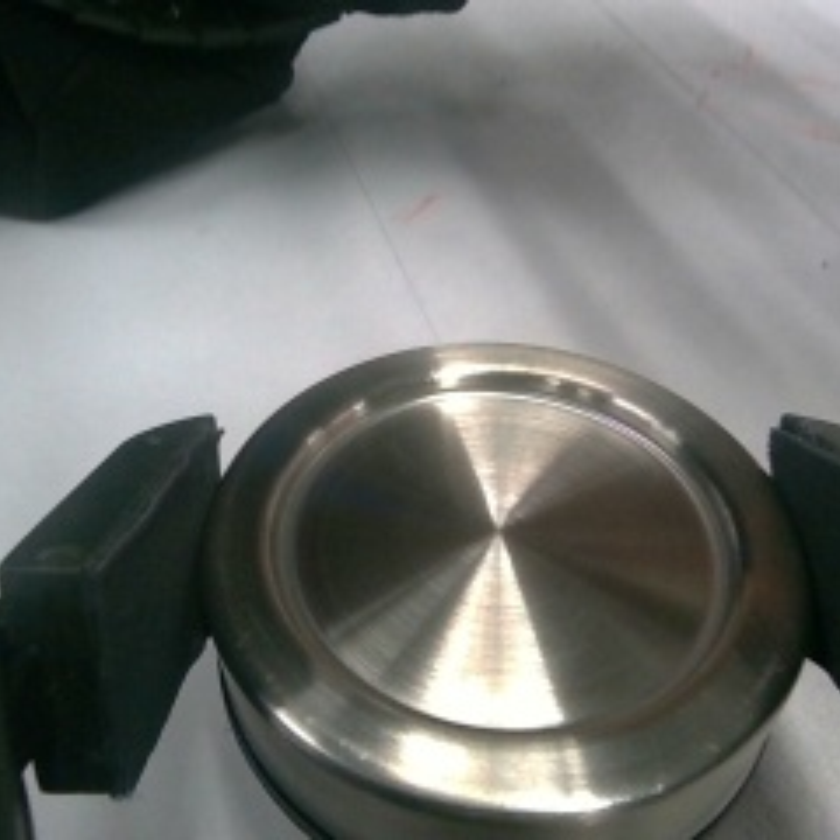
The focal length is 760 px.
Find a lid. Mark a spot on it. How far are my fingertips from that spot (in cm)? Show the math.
Where the fingertips would meet: pixel (485, 463), depth ≈ 11.2 cm
Lid: pixel (505, 579), depth ≈ 8.2 cm
Forward = object depth − fingertip depth = 8.2 − 11.2 = -3.0 cm
Right of the fingertips ≈ 0.0 cm
Down from the fingertips ≈ 1.1 cm
Straight-line distance = √(forward² + right² + down²) = √((-3.0)² + 0.0² + 1.1²) = 3.2 cm
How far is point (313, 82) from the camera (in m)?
0.219
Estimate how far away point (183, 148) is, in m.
0.204
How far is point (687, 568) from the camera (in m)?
0.083
